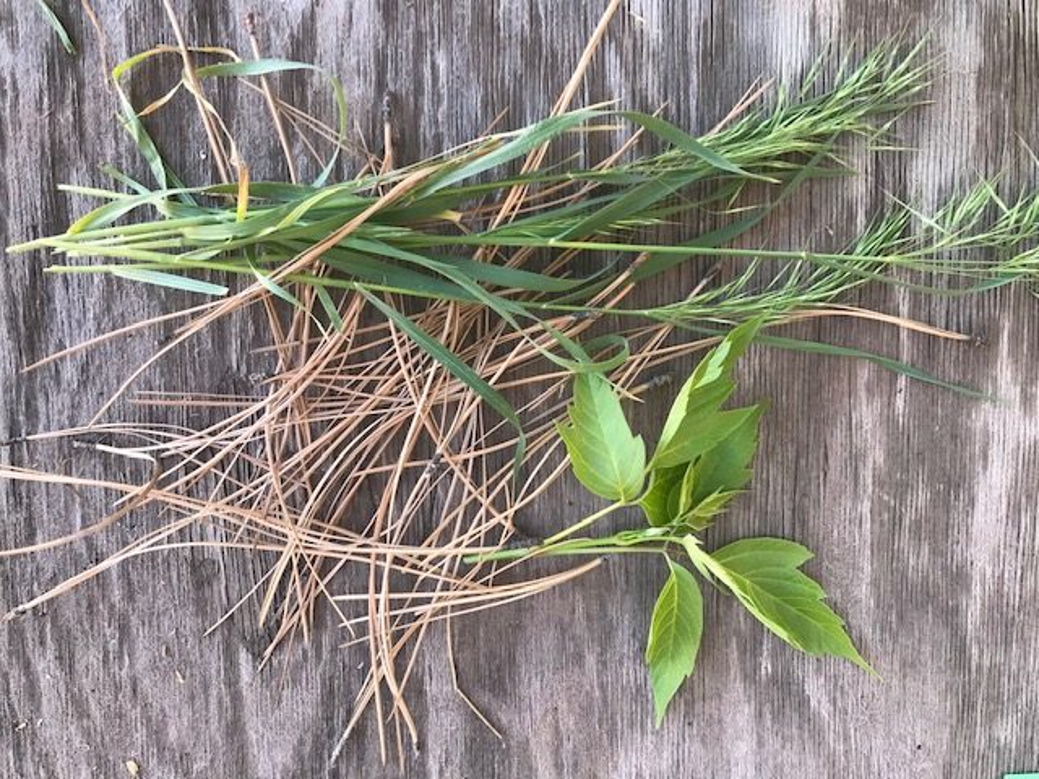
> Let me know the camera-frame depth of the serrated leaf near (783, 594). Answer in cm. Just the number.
48.8
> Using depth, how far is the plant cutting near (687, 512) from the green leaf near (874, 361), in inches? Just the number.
4.1
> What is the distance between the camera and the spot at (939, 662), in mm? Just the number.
515
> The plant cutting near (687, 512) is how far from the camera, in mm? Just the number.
482
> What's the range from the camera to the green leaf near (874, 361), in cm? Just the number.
50.0
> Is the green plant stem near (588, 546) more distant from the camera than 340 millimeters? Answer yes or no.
yes
